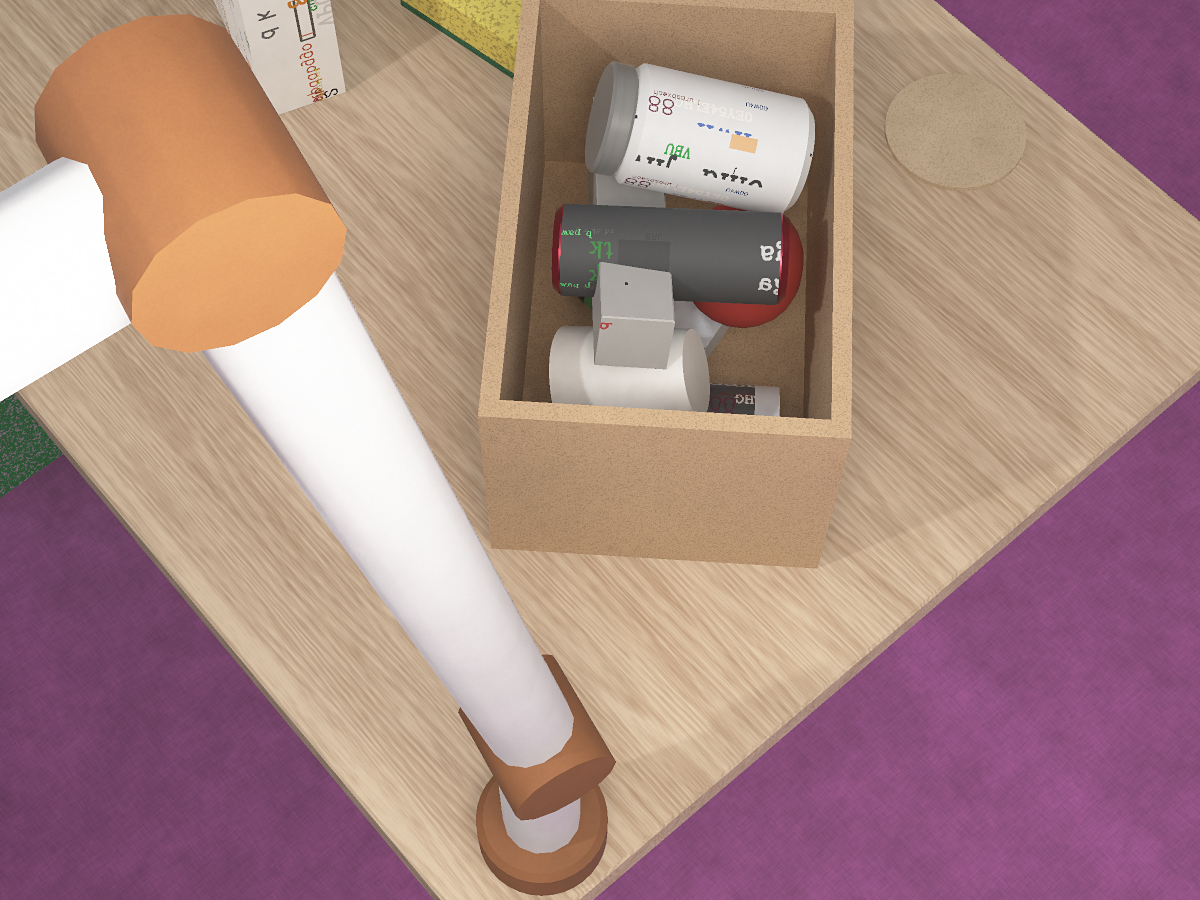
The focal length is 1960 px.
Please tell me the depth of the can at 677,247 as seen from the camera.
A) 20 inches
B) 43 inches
B
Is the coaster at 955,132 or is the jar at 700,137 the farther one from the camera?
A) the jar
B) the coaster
B
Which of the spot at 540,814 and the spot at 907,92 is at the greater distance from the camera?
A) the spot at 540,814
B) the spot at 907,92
B
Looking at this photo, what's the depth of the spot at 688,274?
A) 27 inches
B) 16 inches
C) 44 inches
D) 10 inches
C
